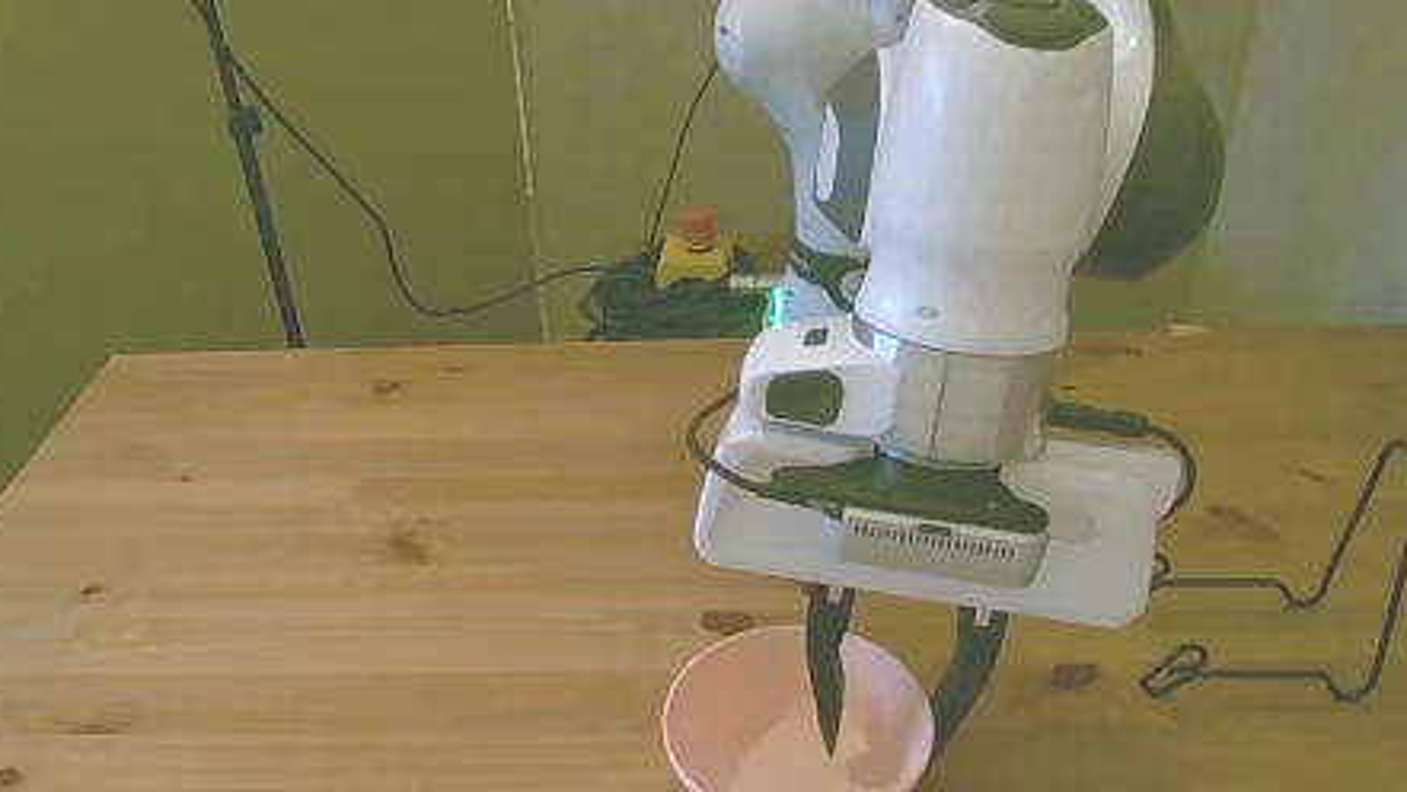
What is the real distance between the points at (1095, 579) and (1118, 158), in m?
0.179
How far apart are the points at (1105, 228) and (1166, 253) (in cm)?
3.3
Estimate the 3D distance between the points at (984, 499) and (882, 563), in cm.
5.2
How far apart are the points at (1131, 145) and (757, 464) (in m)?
0.209
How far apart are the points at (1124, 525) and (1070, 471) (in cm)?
3.3
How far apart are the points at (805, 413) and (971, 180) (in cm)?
11.5
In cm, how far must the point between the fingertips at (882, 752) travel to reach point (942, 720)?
4.1
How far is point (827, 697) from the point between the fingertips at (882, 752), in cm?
4.6
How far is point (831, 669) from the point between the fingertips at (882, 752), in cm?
5.9
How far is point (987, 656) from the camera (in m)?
0.566
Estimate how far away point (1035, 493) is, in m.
0.525
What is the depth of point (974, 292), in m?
0.475
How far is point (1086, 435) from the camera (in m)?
0.527
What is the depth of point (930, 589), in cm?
55.1
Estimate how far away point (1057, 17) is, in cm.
45.3
